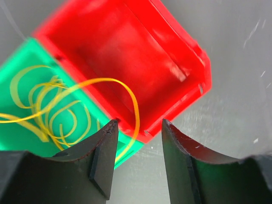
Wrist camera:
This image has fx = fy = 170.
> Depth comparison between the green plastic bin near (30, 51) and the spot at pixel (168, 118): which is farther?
spot at pixel (168, 118)
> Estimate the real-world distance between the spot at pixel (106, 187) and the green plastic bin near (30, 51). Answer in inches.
6.2
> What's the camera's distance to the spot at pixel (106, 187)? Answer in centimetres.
10.0
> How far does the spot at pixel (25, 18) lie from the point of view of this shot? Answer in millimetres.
241
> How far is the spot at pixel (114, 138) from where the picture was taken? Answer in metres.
0.127
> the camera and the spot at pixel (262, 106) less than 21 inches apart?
Yes.
